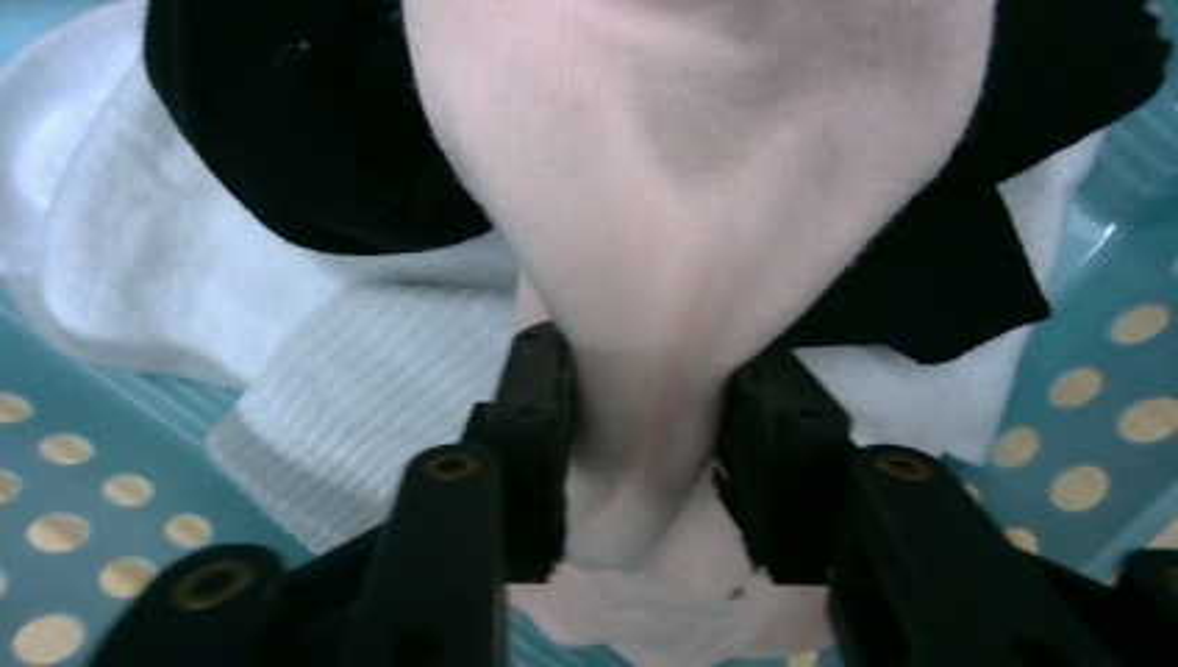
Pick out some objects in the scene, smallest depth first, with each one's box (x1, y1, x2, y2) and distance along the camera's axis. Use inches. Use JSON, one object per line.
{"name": "white sock", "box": [0, 0, 514, 389], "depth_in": 4.9}
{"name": "blue plastic basket", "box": [0, 0, 1178, 667], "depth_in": 5.0}
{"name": "white sock", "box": [208, 283, 511, 550], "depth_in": 5.1}

